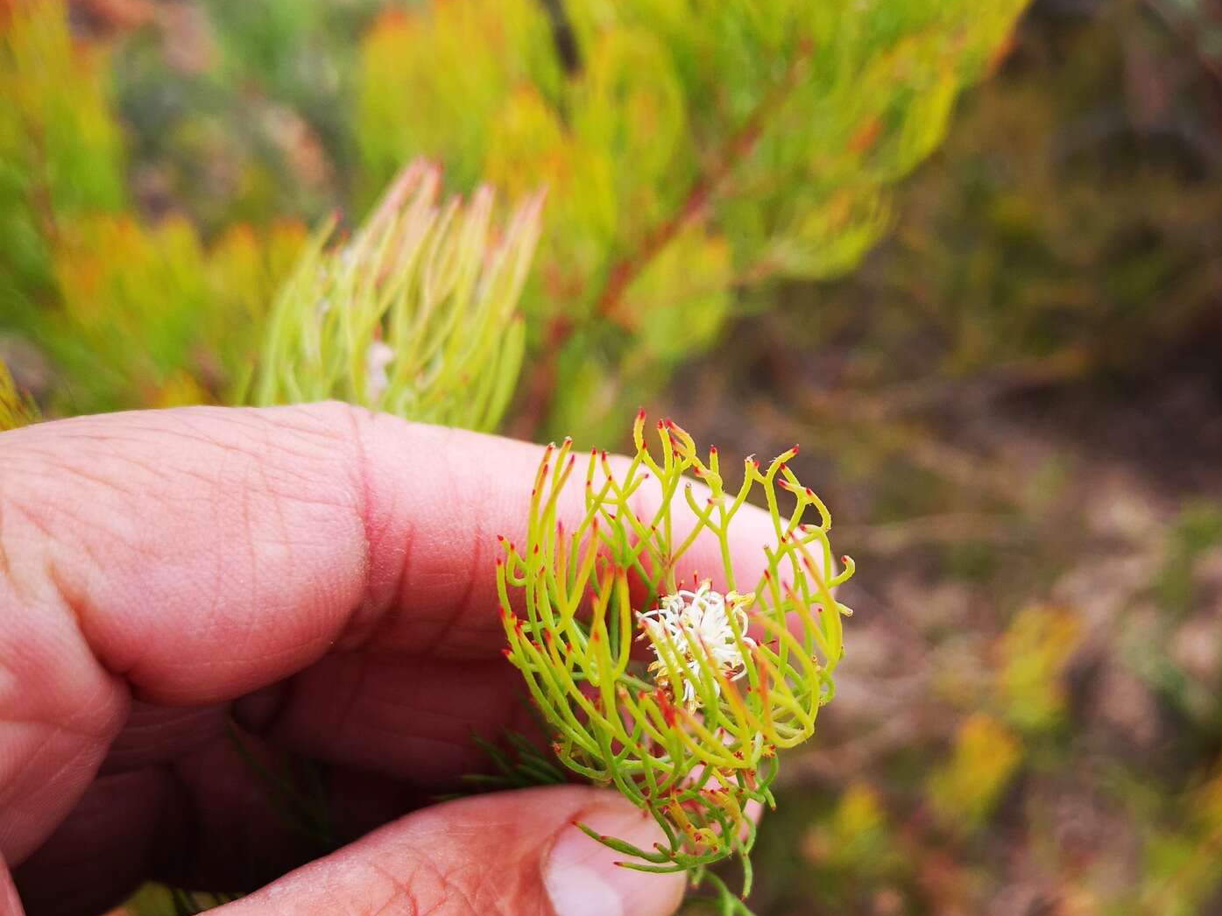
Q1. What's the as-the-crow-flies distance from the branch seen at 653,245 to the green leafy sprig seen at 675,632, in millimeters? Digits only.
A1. 128

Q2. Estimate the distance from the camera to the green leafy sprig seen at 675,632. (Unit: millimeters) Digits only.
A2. 136

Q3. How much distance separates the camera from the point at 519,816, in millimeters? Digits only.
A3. 166

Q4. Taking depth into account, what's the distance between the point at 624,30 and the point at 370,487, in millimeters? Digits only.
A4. 107

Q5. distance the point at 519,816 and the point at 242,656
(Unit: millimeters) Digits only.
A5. 37

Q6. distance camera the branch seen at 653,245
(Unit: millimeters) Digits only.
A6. 244

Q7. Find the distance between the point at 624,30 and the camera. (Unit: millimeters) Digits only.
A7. 232

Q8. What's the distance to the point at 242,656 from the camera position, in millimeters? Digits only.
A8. 164

